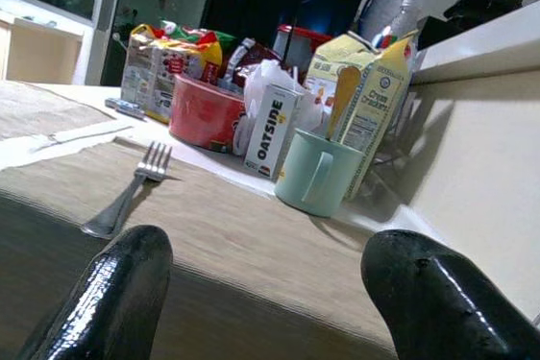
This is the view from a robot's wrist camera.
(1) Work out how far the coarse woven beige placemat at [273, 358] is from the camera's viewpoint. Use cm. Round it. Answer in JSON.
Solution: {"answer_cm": 25}
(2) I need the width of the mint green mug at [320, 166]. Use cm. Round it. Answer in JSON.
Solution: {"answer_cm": 8}
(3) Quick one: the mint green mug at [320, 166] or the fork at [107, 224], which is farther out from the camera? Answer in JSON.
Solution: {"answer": "mint green mug"}
